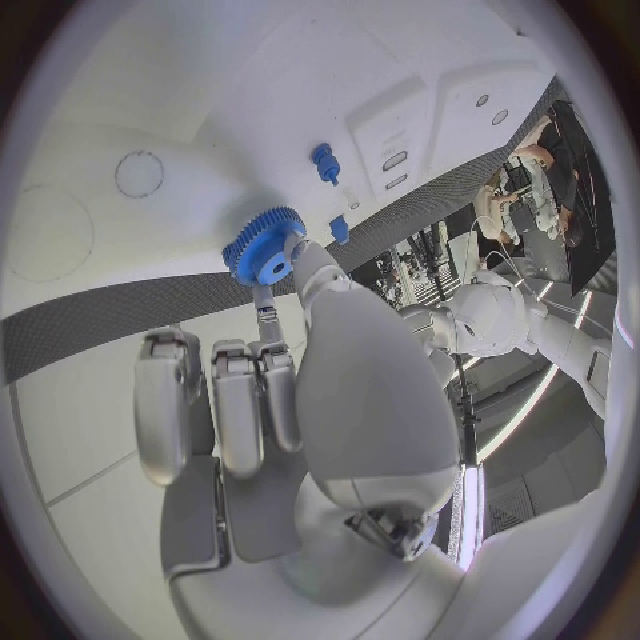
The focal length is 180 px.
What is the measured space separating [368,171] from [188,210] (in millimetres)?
137

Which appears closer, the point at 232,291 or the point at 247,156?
the point at 247,156

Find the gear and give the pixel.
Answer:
(264, 250)

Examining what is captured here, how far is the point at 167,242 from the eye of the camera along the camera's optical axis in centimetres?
9.6

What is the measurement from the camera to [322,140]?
8.9 centimetres

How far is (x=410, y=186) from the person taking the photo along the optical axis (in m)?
0.18

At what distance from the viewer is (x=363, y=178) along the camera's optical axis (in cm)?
14.1

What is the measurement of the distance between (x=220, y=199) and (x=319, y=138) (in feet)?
0.22

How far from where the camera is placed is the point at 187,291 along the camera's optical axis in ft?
0.61

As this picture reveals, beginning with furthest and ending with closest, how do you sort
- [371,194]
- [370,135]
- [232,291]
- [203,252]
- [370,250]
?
[370,250] → [232,291] → [371,194] → [203,252] → [370,135]

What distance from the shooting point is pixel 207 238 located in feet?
0.39

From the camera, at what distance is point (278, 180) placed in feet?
0.35

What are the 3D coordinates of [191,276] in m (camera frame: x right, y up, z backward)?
(-0.130, 0.037, -0.164)

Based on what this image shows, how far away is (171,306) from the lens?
192mm

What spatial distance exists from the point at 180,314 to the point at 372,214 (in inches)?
12.08

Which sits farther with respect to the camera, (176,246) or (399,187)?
(399,187)

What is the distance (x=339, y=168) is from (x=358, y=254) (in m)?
0.37

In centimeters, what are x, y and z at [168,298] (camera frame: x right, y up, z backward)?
(-17.0, 2.1, -17.2)
